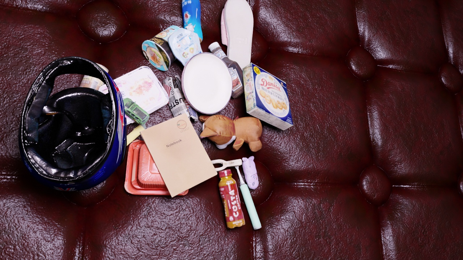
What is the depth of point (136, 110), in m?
0.926
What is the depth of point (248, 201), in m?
1.047
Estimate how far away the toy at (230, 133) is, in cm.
105.3
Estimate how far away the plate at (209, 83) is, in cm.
104.5
